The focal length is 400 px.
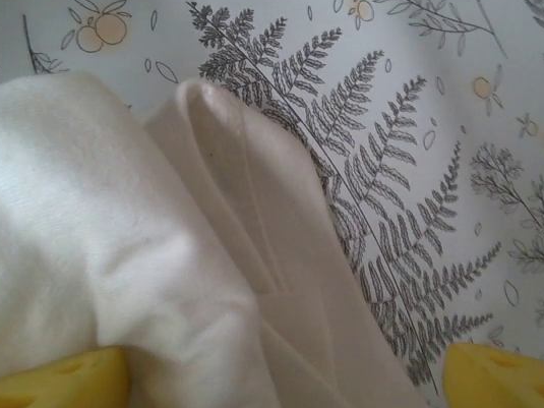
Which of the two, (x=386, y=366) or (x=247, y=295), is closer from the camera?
(x=247, y=295)

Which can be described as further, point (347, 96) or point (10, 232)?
point (347, 96)

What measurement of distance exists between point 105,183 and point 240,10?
0.08 metres

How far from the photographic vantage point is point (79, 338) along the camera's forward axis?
0.335ft

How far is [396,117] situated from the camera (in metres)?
0.15

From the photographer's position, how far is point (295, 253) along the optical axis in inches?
5.34

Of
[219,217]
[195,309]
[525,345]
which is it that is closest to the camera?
[195,309]

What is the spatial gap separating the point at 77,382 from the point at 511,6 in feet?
0.66

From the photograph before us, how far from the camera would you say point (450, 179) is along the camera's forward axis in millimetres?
152

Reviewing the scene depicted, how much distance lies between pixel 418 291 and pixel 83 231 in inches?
4.52

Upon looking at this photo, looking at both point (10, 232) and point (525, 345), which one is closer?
point (10, 232)

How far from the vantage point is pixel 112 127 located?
10.4 cm

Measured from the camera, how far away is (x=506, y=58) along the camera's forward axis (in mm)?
162

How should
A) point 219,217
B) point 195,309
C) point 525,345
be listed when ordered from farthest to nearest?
1. point 525,345
2. point 219,217
3. point 195,309

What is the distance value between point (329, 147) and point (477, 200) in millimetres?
64

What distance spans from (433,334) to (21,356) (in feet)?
0.43

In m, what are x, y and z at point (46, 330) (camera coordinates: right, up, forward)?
(-0.057, -0.032, 0.101)

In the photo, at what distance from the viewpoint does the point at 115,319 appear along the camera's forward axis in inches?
3.91

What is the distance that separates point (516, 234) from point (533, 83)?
64mm

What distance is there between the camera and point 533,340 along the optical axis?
6.09 inches

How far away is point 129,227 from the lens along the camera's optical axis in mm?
100

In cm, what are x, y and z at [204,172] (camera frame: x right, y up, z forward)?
(-2.1, 1.0, 12.7)

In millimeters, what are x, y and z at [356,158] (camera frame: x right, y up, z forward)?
(31, 17, 145)
